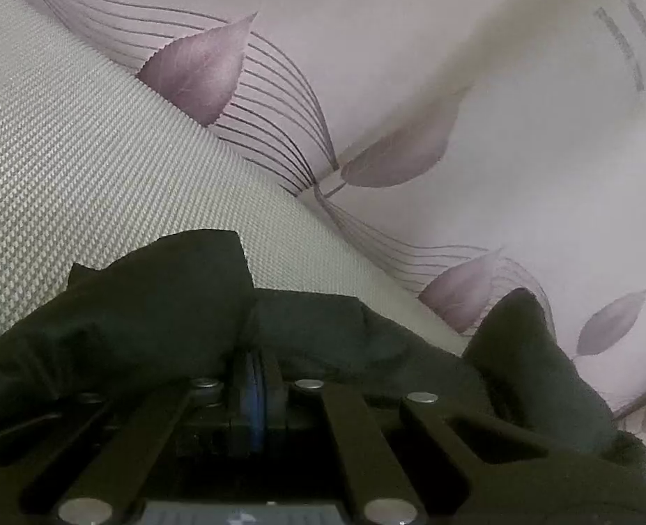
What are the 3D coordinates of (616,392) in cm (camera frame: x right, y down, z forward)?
(30.9, 13.5, 46.4)

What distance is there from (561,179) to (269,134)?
0.650ft

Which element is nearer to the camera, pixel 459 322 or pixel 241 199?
pixel 241 199

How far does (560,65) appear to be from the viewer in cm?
25.6

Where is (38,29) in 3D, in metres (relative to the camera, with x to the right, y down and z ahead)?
(-0.159, -0.135, 0.243)

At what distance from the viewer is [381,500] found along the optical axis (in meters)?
0.067

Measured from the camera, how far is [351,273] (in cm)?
32.6

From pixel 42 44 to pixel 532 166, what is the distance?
30.3 cm

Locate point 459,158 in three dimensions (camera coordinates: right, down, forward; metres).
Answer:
(0.084, -0.061, 0.301)

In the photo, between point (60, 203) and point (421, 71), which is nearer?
point (60, 203)

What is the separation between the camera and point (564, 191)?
32.9 centimetres

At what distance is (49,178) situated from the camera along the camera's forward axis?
0.174m

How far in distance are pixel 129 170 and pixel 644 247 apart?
0.385 metres

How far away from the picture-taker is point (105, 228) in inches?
7.12

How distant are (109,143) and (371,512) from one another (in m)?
0.210

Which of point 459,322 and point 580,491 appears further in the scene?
point 459,322

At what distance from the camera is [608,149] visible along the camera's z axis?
12.07 inches

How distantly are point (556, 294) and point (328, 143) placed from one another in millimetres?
224

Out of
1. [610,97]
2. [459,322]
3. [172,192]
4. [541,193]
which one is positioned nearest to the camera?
[172,192]

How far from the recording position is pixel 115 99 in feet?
0.825

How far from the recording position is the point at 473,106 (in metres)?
0.278

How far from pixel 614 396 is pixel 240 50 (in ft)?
1.572

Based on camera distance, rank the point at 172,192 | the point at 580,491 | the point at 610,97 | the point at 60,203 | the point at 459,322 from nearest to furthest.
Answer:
1. the point at 580,491
2. the point at 60,203
3. the point at 172,192
4. the point at 610,97
5. the point at 459,322
